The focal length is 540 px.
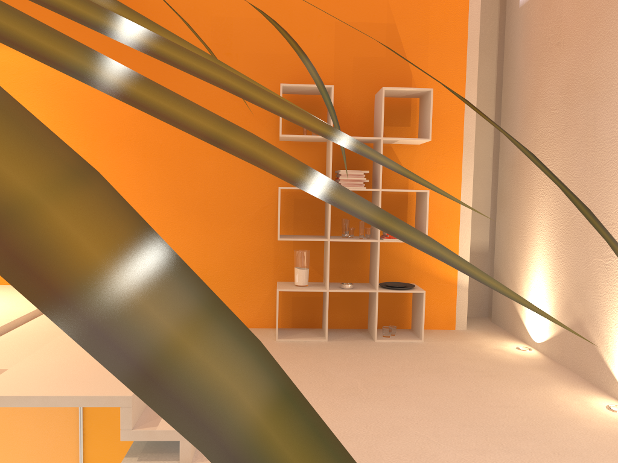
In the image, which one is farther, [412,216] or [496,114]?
[496,114]

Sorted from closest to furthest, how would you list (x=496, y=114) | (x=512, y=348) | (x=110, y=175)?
(x=512, y=348)
(x=110, y=175)
(x=496, y=114)

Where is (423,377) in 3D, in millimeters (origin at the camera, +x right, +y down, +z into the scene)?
(744, 944, 3465)

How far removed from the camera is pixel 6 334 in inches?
125

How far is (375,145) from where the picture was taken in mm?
4410

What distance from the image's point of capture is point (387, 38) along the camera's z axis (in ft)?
14.7

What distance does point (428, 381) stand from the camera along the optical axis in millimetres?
3377

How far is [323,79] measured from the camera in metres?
4.48

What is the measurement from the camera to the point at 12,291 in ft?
13.8

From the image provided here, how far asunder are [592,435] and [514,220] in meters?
2.24

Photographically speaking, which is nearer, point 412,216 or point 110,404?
point 110,404

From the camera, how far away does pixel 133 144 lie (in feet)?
14.6

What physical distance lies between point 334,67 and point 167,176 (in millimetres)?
1666

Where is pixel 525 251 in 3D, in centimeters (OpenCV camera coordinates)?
(176, 16, 436)

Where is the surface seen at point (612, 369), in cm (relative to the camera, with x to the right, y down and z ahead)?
(181, 82, 320)

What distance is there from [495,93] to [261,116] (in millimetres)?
2272

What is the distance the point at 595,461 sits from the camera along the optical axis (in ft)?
7.88

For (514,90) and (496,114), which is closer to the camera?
(514,90)

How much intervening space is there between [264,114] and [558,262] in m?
2.56

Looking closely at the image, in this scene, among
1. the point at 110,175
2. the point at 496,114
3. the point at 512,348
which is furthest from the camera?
the point at 496,114

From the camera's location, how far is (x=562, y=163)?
150 inches

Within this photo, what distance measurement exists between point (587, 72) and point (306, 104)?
82.2 inches

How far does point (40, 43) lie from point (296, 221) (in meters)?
4.38
